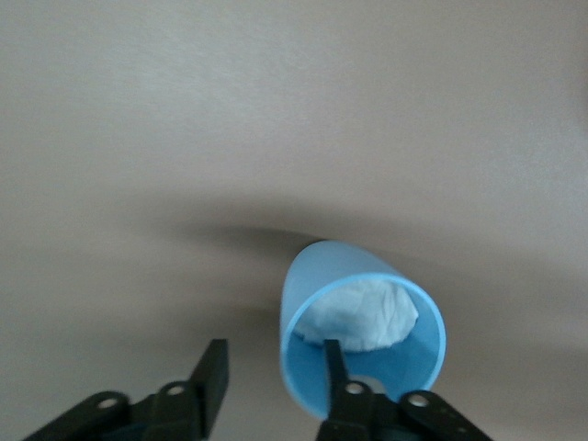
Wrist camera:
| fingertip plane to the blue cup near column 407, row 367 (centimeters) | 2.8 |
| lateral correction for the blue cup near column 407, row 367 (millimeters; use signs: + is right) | +71 |
